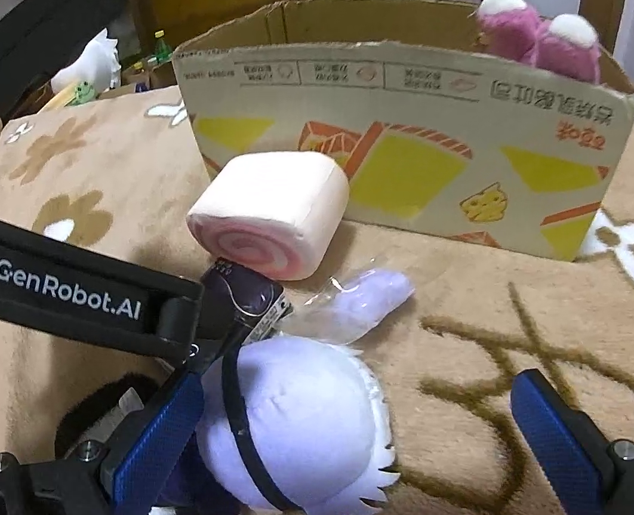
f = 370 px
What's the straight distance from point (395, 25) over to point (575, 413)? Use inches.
Looks like 11 in.
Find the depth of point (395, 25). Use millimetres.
About 240 mm from the camera.
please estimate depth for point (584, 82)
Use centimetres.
Approximately 11 cm.
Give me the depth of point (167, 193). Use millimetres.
Maybe 268 mm.
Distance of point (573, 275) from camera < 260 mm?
yes
